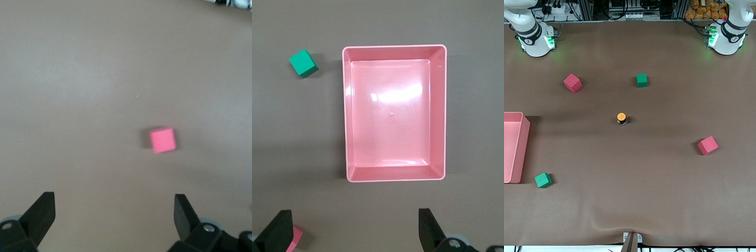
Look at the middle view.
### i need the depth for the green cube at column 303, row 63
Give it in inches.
21.2 in

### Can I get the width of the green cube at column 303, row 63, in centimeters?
5.2 cm

